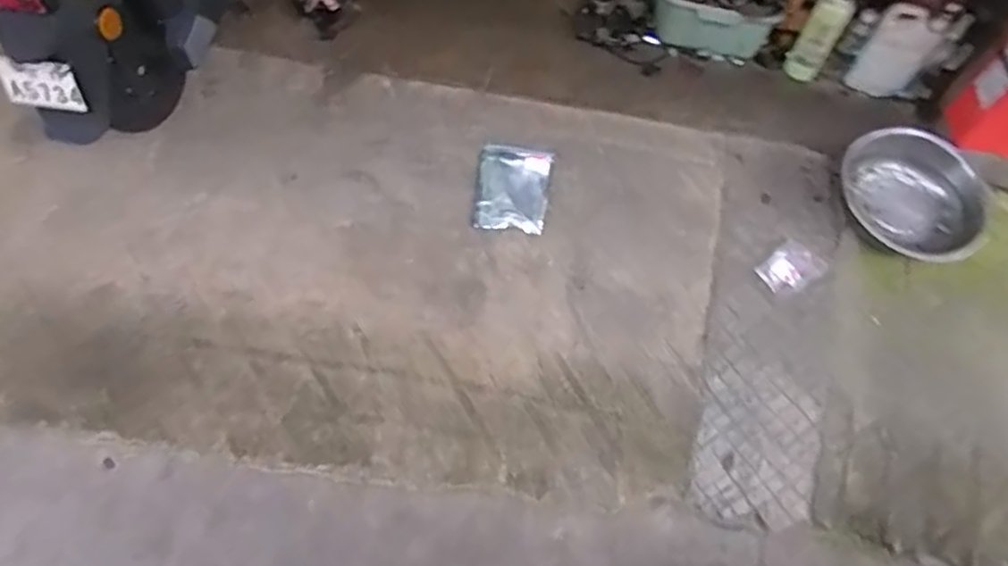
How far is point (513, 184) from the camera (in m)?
1.508
